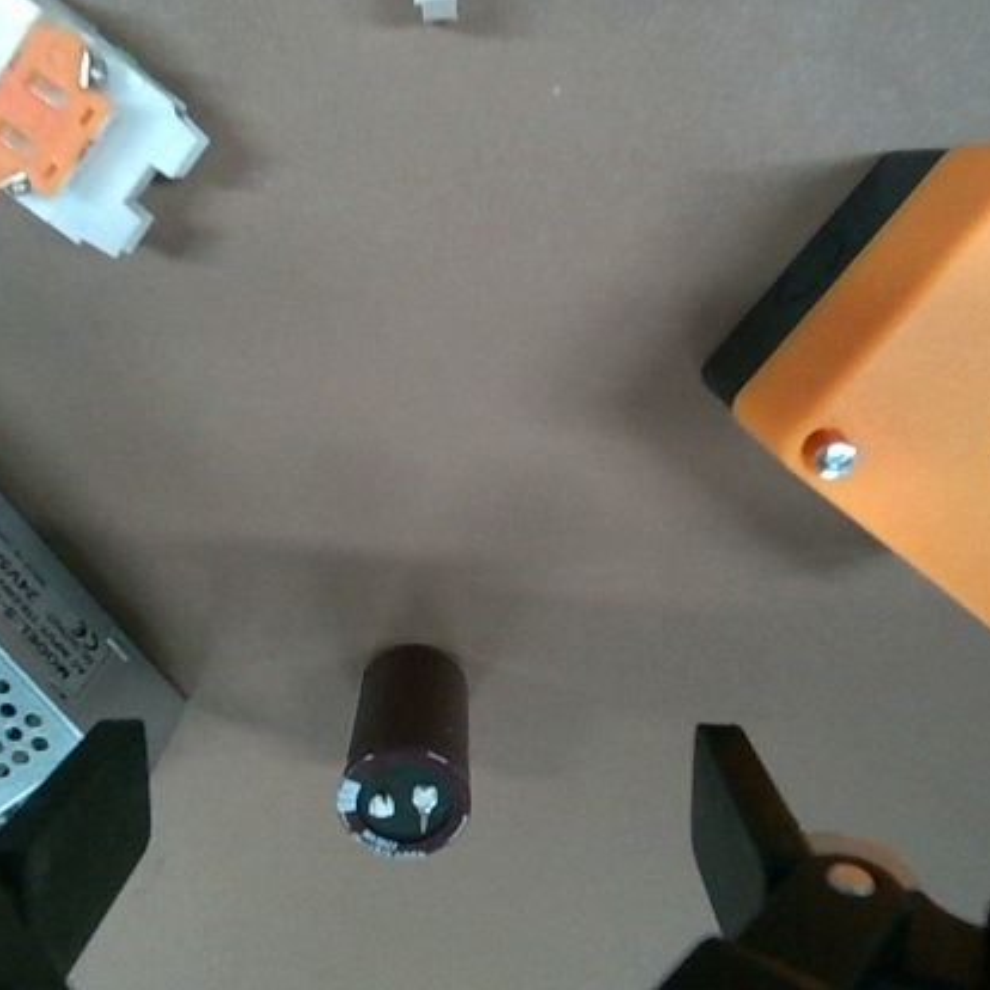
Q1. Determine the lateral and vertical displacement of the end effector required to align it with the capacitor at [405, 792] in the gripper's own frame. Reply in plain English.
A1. The alignment correction needed for the capacitor at [405, 792] in the gripper's frame is 6 mm left and 22 mm down.

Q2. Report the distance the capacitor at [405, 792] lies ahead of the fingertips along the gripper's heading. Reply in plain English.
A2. The remaining forward travel before the fingers are even with the capacitor at [405, 792] is 38 mm.

